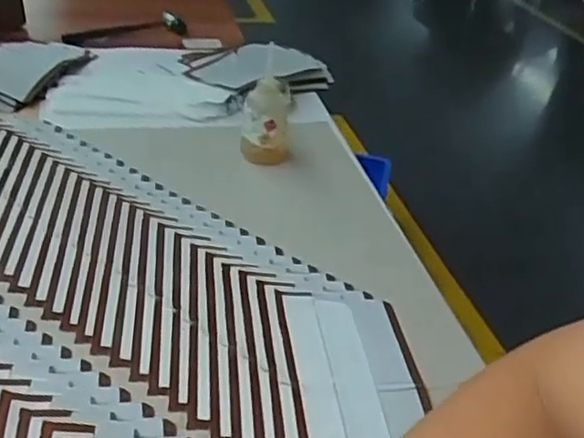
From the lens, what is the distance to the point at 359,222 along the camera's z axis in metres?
1.283

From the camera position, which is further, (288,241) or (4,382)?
(288,241)

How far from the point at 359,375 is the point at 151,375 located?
19.4 centimetres

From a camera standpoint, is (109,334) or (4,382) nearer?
(4,382)

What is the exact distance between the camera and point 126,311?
0.673m

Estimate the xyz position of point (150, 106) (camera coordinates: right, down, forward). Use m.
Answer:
(-0.219, -0.174, 1.034)

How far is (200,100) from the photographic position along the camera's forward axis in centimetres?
106.1

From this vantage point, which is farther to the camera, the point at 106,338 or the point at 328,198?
the point at 328,198

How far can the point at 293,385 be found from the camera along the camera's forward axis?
23.86 inches

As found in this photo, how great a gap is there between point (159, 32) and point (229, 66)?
0.231 meters

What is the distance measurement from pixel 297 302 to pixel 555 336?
0.388 meters

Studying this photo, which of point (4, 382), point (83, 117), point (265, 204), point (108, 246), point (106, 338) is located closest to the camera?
point (4, 382)

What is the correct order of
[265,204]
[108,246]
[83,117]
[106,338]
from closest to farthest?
1. [106,338]
2. [108,246]
3. [83,117]
4. [265,204]

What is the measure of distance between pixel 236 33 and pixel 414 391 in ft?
3.222

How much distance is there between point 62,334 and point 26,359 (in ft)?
0.152

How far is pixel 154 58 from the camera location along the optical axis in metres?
1.186

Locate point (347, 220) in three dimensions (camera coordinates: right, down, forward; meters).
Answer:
(0.105, 0.003, 1.279)

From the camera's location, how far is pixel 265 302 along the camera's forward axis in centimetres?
71.1

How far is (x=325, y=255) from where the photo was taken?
1.344 metres

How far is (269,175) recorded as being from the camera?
1139 mm

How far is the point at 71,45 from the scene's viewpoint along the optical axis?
1.217m

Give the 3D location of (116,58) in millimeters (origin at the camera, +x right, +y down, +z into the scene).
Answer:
(-314, -286, 1197)

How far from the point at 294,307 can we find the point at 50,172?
383mm
